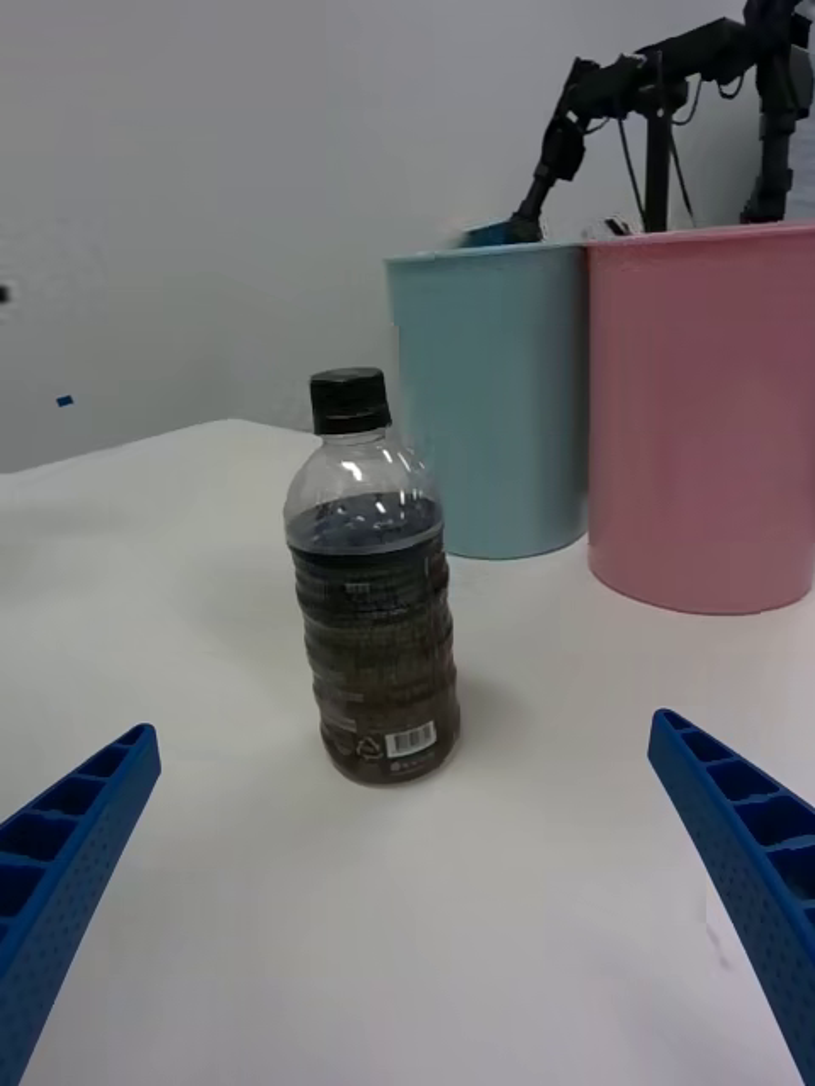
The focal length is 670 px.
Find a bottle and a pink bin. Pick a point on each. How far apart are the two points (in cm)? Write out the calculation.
Bottle: at (364, 533), depth ≈ 25.9 cm
Pink bin: at (703, 453), depth ≈ 38.0 cm
Offset across the image ≈ 19.4 cm
Depth offset = 38.0 - 25.9 = 12.1 cm
Total distance = sqrt(offset across the image^2 + depth offset^2) = sqrt(19.4^2 + 12.1^2) = 22.9 cm
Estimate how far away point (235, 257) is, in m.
1.534
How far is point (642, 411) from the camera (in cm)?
39.3
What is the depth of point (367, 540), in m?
0.259
